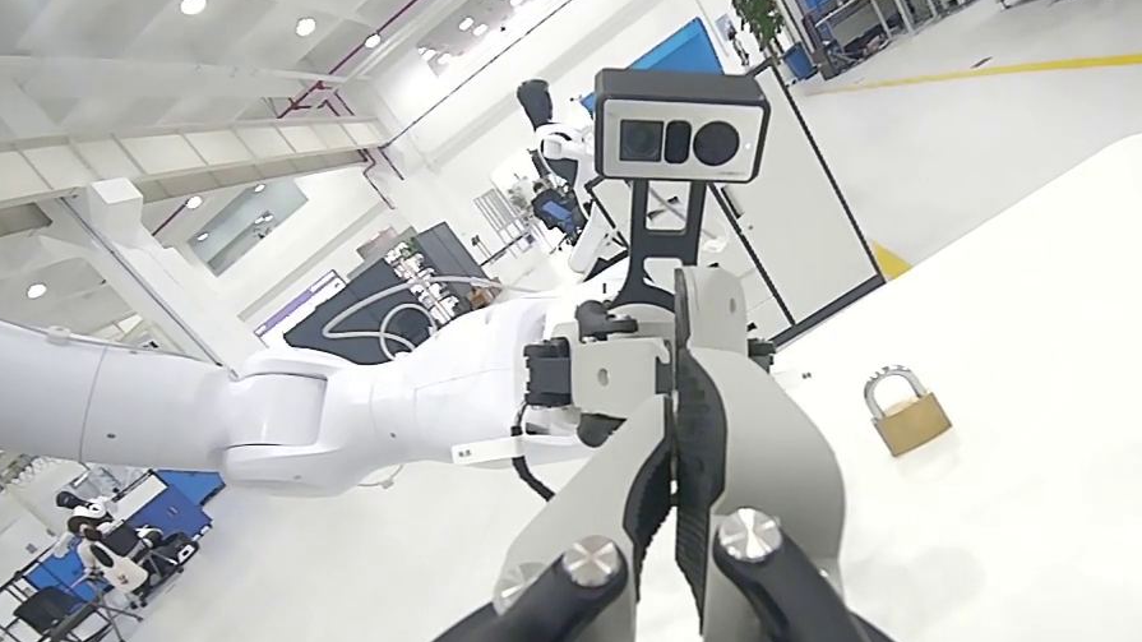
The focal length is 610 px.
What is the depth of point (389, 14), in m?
6.215
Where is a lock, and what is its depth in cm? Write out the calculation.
Pixel: (909, 410)
Endpoints: (873, 425), (929, 390)
Size in pixels = √((929 - 873)² + (425 - 390)²) = 66 px
Real size ≈ 4.3 cm
Distance from the camera = focal length · real size / size in pixels = 610 · 4.3 / 66 = 39.7 cm
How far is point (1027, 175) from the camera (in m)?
2.250
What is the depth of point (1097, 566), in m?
0.280
